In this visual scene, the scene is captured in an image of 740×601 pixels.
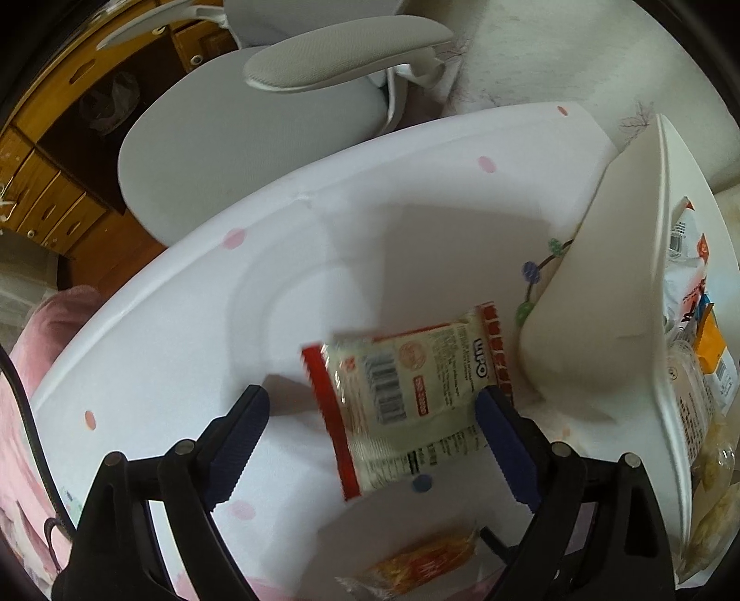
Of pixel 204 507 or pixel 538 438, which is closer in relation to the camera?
pixel 204 507

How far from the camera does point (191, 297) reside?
12.2 cm

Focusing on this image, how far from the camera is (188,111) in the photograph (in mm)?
347

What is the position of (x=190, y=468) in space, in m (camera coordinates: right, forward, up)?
(-0.051, 0.060, -0.044)

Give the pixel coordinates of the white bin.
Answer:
[601,287]

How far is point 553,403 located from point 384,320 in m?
0.100

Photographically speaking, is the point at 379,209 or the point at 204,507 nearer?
the point at 204,507

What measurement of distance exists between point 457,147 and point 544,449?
0.166m

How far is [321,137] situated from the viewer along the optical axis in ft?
1.197

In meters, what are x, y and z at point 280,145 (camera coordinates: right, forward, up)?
(-0.129, 0.355, 0.248)

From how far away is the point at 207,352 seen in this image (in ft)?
0.390

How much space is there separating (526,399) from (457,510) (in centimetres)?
6.9

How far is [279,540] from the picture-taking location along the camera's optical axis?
0.108 m

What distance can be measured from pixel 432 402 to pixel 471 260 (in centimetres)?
7.3

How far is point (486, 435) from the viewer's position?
0.322 feet

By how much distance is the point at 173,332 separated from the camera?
0.387 feet

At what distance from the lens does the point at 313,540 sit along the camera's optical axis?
0.359ft

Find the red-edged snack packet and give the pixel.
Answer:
(407, 393)
